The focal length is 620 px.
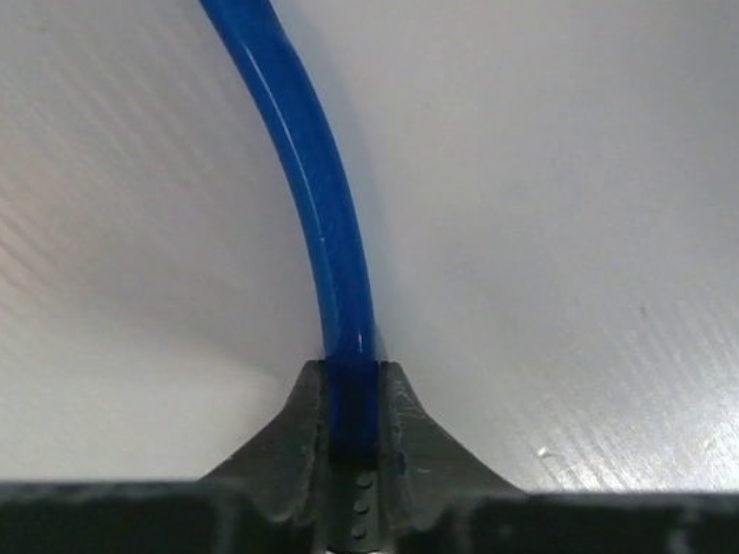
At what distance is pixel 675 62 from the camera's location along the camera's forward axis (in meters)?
0.13

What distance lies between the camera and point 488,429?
0.510ft

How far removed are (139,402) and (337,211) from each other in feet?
0.22

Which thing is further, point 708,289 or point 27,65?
point 708,289

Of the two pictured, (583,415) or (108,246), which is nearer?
(108,246)

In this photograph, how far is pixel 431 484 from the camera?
0.08m

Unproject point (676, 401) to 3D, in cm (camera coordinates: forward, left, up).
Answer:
(15.7, -7.9, -3.2)

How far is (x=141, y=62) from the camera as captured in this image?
0.402 ft

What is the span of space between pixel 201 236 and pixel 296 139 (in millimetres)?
31

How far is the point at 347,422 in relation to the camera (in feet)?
0.44

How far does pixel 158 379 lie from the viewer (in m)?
0.14

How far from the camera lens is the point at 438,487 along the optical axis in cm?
7.5

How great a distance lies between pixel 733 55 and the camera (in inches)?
5.13

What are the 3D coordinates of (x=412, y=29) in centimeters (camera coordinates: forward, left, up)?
(12.4, -0.9, 4.9)

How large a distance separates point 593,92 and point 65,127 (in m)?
0.11

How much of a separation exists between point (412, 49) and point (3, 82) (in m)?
0.08
